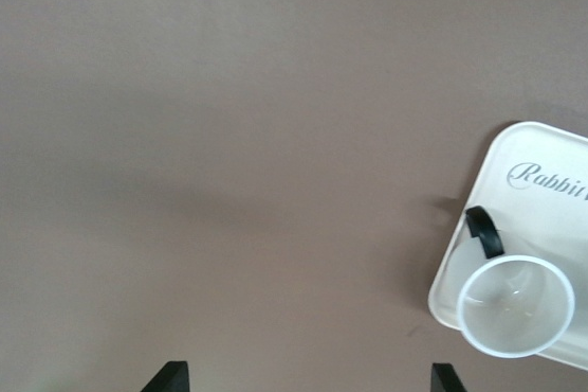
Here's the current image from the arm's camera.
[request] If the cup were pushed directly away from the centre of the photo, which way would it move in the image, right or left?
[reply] Right.
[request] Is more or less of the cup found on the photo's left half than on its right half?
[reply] Less.
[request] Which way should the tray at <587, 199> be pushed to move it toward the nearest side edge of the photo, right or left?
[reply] Right.
